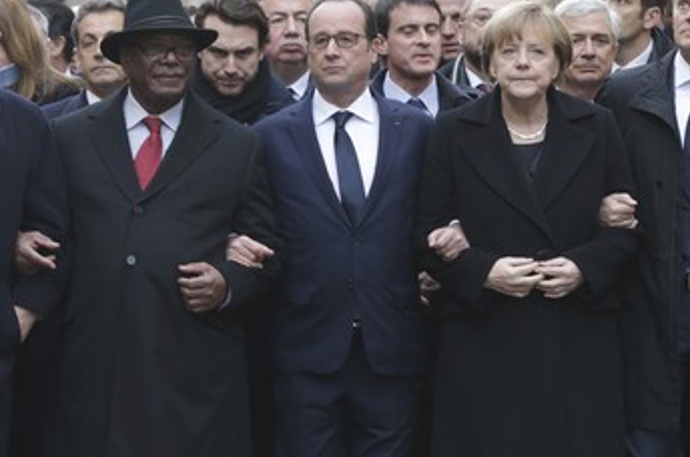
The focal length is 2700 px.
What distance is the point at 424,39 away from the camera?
11418mm

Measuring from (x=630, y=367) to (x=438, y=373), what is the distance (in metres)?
0.73

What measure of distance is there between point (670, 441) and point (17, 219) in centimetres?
261

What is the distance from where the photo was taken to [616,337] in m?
10.2

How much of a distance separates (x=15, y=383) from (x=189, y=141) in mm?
1318

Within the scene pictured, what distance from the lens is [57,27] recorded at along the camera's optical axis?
14.5m

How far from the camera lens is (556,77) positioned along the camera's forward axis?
1021 centimetres

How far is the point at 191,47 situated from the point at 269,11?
8.10 ft

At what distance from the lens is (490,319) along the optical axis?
10077 mm

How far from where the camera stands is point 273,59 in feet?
41.2

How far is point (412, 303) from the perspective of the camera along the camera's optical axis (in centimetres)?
1031

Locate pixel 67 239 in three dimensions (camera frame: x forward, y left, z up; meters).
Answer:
(9.94, 1.02, -0.04)

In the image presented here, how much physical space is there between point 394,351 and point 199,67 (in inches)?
73.4

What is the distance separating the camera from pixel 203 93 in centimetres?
1139

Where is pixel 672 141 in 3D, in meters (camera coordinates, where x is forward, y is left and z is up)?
(10.34, -1.26, 0.33)

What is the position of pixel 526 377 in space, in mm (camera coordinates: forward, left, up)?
(10016, -674, -555)

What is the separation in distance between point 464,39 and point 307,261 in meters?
2.73

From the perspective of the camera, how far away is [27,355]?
34.7 ft
